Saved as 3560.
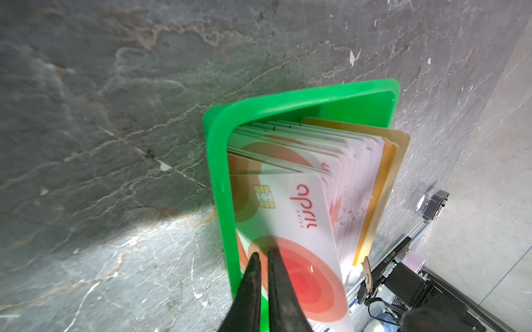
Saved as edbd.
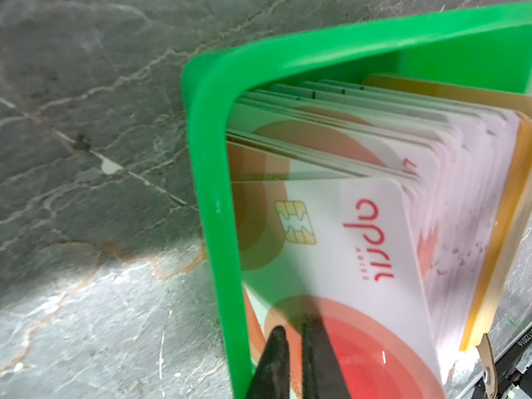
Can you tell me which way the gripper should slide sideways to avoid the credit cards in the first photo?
left
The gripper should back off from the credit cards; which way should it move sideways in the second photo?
left
